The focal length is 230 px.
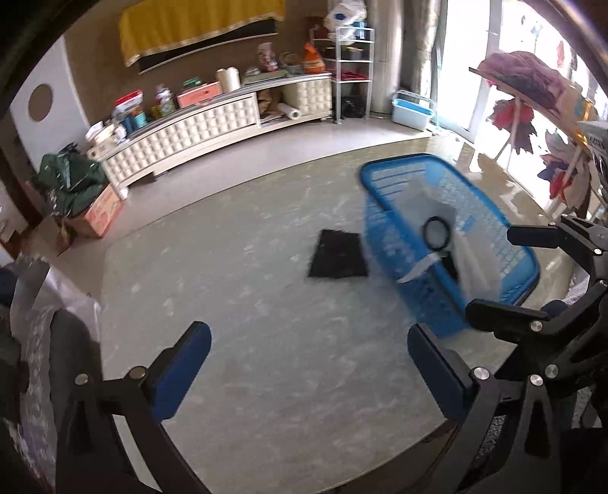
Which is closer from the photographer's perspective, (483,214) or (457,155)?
(483,214)

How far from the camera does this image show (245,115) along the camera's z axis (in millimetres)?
1298

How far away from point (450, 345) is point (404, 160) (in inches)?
10.97

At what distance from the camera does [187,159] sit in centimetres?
129.9

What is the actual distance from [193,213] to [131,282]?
0.197 meters

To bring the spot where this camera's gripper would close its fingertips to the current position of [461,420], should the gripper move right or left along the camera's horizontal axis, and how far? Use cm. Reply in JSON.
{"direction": "right", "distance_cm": 5.1}

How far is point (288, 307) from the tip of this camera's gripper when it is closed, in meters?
0.198

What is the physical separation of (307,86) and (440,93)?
1192 mm

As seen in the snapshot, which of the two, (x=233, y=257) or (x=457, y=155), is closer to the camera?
(x=233, y=257)

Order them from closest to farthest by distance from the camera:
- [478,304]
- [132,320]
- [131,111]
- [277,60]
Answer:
[478,304] → [132,320] → [131,111] → [277,60]

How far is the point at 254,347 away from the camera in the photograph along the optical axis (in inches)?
11.40

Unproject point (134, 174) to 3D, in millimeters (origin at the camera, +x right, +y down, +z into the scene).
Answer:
(-1122, -517, 1146)

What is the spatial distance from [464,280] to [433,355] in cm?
21.7

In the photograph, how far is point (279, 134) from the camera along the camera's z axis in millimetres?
1497

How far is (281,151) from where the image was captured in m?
1.354

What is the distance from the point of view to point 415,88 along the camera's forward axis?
1472 mm

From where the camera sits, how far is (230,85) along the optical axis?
1076mm

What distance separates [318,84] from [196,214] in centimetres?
147.6

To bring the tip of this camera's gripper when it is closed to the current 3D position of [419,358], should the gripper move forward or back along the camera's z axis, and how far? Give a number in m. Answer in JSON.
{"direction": "back", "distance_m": 0.040}

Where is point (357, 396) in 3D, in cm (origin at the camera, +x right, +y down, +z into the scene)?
(6.2, 17.5, 24.6)

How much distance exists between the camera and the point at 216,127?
125.7 cm

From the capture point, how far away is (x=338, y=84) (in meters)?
1.344

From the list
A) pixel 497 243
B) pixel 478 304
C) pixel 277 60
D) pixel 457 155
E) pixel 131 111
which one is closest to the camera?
pixel 478 304

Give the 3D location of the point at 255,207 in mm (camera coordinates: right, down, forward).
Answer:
(-102, -92, 446)

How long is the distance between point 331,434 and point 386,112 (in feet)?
6.953

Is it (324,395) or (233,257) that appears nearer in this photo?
(324,395)

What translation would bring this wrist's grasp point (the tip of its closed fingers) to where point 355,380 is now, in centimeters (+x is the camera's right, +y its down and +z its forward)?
(6.0, 12.4, 12.8)
